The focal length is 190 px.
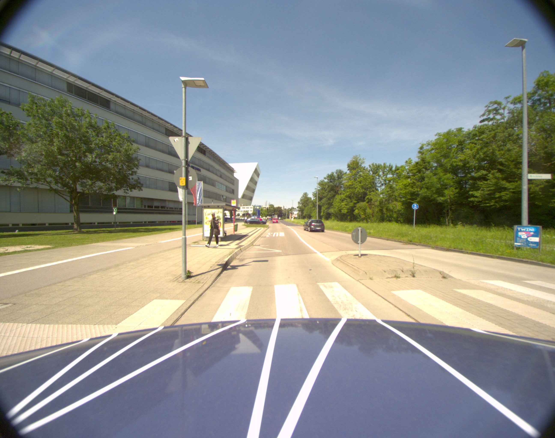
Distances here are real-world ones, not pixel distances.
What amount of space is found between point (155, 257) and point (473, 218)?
2741cm

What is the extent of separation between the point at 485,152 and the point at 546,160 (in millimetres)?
5849

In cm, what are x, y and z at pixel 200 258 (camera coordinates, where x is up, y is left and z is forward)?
(-147, 308, 765)

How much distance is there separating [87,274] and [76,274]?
323mm

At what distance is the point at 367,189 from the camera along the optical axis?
4870 centimetres

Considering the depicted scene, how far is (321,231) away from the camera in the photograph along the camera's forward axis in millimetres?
22887

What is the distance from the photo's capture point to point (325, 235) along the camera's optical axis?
717 inches

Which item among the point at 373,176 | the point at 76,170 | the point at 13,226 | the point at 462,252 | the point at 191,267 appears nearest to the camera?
the point at 191,267

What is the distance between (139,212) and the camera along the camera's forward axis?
30656 mm

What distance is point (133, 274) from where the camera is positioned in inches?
221

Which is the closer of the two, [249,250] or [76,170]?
[249,250]

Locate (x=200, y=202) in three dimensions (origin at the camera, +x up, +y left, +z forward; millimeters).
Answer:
(3027, 12463, 31127)

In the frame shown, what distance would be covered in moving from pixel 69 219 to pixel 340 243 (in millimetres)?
31071

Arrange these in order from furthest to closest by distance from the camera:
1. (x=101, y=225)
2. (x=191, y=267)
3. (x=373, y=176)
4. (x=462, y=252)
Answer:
(x=373, y=176) > (x=101, y=225) > (x=462, y=252) > (x=191, y=267)

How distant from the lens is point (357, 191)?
41.5 m

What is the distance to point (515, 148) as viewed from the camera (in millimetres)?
15424

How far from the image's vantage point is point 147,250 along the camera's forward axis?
9303mm

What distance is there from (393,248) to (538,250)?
5.02 m

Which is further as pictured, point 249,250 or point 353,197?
point 353,197

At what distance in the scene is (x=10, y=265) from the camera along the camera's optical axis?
20.3 ft

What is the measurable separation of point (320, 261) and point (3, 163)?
103ft

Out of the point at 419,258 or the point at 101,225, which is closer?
the point at 419,258

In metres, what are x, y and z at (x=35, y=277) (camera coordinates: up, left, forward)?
(-1.50, 6.50, 5.21)
